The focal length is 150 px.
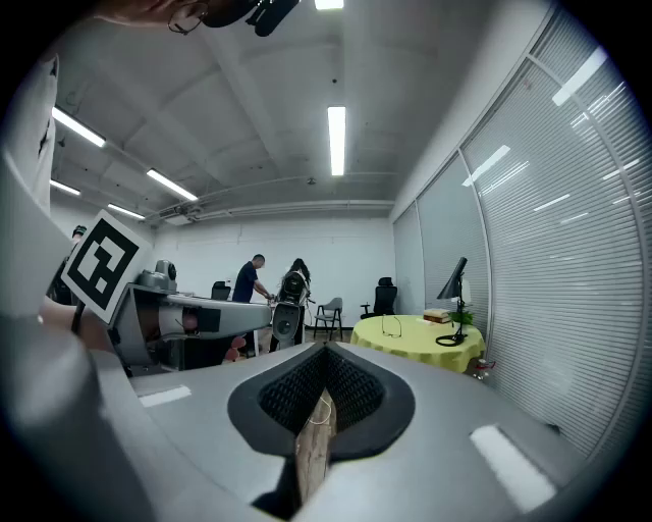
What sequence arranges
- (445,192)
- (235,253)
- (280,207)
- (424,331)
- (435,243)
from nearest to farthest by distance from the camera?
(424,331)
(445,192)
(435,243)
(280,207)
(235,253)

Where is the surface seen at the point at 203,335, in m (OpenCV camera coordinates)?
(-0.100, 0.059, 0.097)

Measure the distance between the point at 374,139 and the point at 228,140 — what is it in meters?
2.826

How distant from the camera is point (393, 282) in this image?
318.8cm

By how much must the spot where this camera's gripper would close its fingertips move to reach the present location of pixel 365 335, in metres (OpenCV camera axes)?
(0.277, 0.459, 0.897)

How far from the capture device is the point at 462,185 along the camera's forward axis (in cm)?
114.3

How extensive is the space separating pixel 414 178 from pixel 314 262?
8.467 ft

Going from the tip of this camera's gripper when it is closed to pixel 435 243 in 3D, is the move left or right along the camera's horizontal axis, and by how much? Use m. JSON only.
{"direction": "right", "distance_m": 1.399}

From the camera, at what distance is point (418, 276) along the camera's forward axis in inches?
85.71

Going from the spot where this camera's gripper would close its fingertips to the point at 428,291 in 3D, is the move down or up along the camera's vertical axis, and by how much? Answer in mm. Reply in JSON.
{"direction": "down", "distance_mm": 332}

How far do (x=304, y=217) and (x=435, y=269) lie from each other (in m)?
3.005

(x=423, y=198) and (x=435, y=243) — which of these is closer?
(x=435, y=243)

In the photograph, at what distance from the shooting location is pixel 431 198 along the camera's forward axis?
173.3 centimetres

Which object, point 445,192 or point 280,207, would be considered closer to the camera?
point 445,192

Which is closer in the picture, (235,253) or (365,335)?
(365,335)

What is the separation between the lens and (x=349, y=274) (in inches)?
133.89

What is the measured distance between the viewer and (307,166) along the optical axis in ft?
10.424

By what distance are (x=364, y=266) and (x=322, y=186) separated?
2.176 meters

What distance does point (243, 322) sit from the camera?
129mm

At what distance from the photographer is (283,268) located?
138.08 inches

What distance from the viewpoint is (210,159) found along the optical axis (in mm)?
2586

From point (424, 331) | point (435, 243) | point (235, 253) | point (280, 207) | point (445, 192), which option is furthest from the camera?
point (235, 253)

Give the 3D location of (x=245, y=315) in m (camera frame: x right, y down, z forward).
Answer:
(-0.077, 0.050, 0.131)

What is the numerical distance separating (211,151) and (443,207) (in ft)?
14.177

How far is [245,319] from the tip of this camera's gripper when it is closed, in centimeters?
7.4

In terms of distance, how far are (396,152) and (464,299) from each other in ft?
9.916

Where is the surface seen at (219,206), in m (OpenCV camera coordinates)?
(-3.072, -1.626, 3.731)
